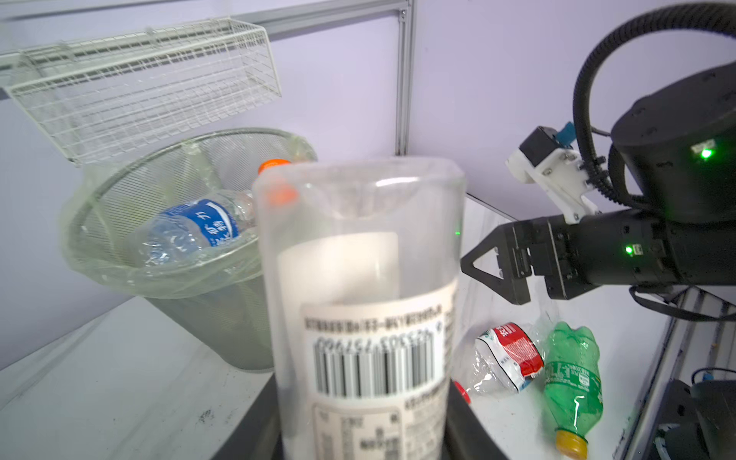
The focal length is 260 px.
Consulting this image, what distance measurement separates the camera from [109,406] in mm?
405

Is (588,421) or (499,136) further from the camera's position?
(499,136)

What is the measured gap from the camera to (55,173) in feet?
1.325

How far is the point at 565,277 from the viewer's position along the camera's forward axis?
0.216 metres

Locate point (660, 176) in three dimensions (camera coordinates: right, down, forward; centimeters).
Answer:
(17.6, -2.7, 15.2)

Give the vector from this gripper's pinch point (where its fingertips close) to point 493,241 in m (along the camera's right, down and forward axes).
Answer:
(0.125, -0.038, 0.149)

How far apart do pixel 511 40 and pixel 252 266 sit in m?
0.628

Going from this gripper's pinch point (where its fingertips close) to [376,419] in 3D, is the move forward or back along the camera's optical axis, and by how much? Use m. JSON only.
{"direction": "back", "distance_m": 0.041}

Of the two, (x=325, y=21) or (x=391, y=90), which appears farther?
(x=391, y=90)

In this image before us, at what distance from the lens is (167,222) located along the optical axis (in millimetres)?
242

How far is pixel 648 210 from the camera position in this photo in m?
0.185

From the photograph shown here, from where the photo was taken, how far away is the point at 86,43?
35.3 centimetres

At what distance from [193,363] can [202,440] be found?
0.116 metres

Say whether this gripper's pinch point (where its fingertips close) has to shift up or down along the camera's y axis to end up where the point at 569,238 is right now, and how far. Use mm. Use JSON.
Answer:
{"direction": "up", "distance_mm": 41}

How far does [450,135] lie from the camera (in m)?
0.741

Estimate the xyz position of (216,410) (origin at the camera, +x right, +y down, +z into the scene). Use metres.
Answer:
(-0.219, 0.262, 0.393)

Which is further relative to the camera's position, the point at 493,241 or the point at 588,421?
the point at 588,421

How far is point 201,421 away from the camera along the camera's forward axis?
15.15 inches

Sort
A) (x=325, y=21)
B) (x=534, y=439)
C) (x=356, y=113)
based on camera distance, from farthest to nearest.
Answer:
(x=356, y=113)
(x=325, y=21)
(x=534, y=439)

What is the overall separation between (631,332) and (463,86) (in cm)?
57.2

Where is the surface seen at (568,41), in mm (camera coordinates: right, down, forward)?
(370, -308, 461)

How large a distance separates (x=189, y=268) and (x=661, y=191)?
1.095ft

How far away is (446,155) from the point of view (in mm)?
780

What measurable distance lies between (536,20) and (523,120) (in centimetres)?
17.1

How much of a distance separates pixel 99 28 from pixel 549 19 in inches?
28.29

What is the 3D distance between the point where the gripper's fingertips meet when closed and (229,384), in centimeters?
42.8

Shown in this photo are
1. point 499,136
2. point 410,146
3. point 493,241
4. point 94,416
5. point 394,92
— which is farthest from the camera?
point 410,146
